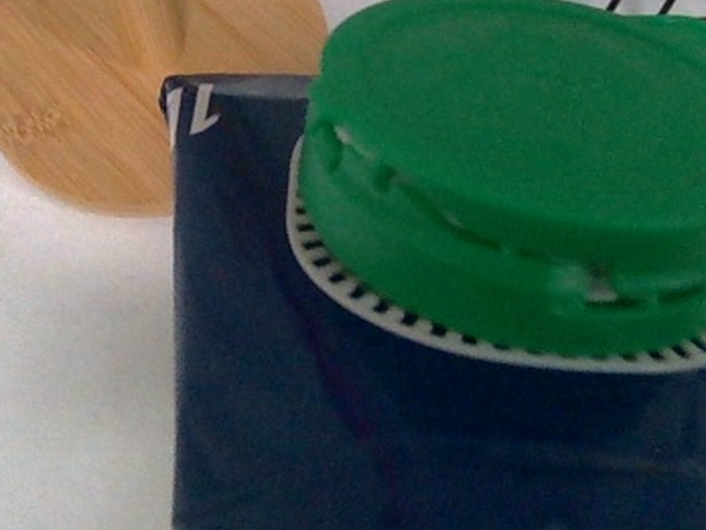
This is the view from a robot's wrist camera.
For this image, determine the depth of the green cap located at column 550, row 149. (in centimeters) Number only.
6
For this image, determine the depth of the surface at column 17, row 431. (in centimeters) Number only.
24
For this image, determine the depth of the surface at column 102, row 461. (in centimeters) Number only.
24
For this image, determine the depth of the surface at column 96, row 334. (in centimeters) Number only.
25
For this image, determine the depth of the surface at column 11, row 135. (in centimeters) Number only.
26
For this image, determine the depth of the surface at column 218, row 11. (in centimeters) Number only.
29
